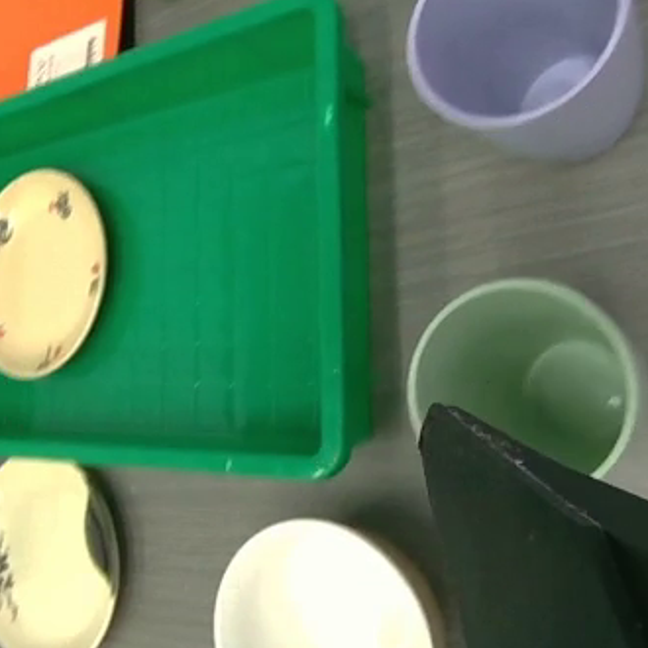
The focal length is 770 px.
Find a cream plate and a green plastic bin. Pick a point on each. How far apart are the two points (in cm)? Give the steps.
Cream plate: at (40, 252), depth ≈ 57.1 cm
Green plastic bin: at (215, 140), depth ≈ 49.1 cm
Offset in the image plane ≈ 14.4 cm
Depth offset = 57.1 − 49.1 = 8.0 cm
Distance = √(offset in the image plane² + depth offset²) = √(14.4² + 8.0²) = 16.5 cm
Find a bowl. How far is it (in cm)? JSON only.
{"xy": [328, 631], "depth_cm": 40.4}
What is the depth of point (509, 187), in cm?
37.7
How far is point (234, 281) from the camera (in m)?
0.473
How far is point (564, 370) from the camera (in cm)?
35.4
